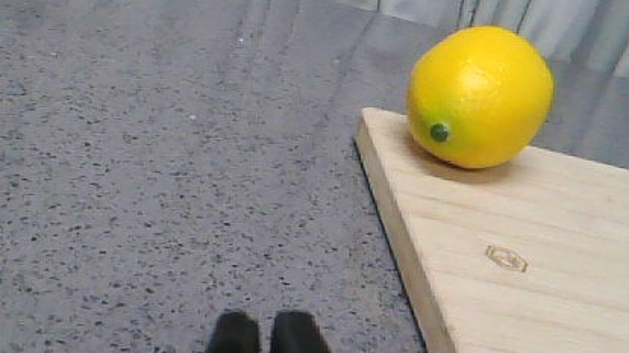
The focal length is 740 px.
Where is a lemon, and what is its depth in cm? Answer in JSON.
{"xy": [481, 88], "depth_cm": 33.7}
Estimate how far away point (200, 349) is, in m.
0.231
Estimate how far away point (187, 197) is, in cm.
31.1
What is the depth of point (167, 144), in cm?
35.1
